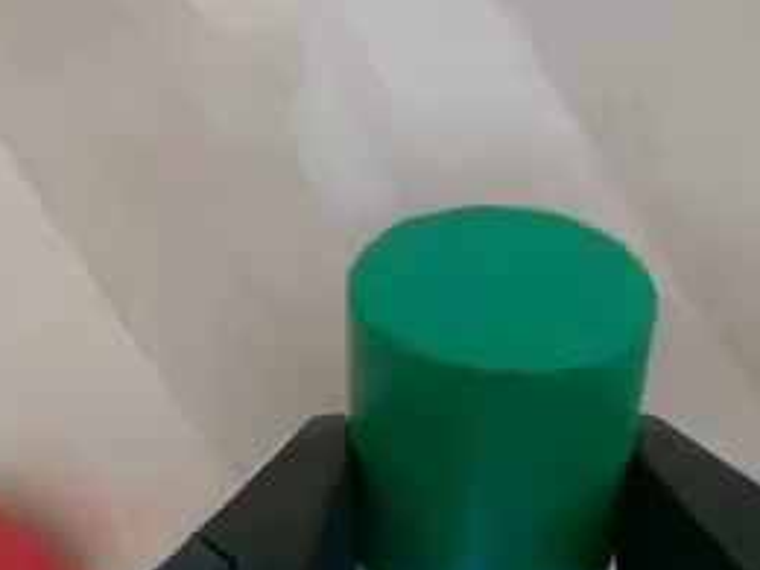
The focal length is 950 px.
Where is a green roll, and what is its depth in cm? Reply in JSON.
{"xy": [498, 299], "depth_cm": 8.6}
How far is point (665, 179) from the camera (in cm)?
17.6
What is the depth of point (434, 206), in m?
0.180
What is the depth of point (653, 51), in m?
0.174
